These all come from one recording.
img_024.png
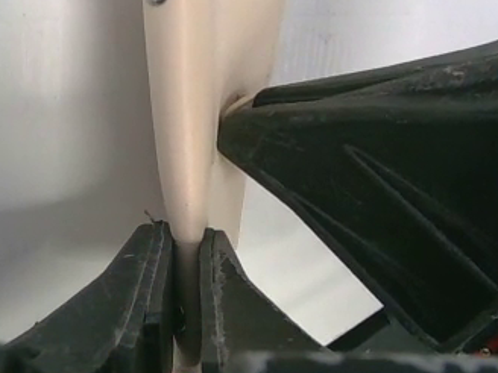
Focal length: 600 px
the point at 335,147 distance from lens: 5.6 inches.
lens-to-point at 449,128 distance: 5.0 inches.
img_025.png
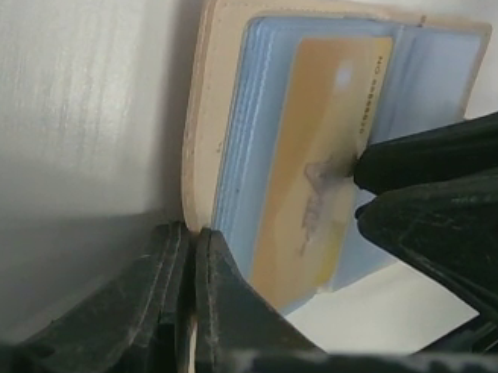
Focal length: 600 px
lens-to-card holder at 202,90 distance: 5.3 inches.
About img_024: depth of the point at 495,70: 5.0 inches.
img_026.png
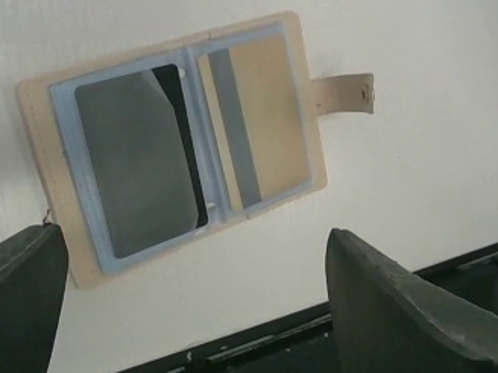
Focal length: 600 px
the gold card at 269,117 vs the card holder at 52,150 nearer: The card holder.
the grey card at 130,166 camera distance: 11.1 inches.
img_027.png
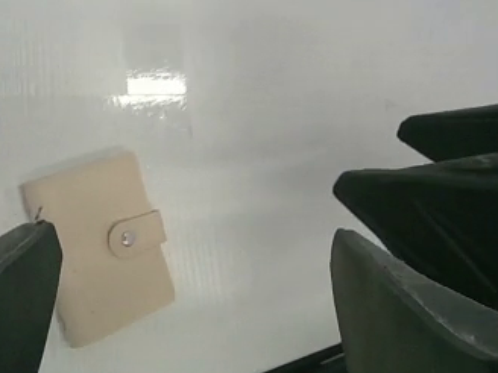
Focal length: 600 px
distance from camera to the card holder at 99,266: 14.3 inches.
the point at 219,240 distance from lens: 17.2 inches.
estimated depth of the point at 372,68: 21.7 inches.
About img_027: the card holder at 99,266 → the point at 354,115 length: 10.9 inches.
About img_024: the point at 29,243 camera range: 5.9 inches.
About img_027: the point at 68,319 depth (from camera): 14.0 inches.
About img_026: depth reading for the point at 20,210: 10.3 inches.
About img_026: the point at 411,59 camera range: 15.1 inches.
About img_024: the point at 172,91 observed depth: 5.3 inches.
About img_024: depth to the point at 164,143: 5.5 inches.
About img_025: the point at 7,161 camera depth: 4.3 inches.
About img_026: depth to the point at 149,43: 11.2 inches.
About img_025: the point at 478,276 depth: 6.5 inches.
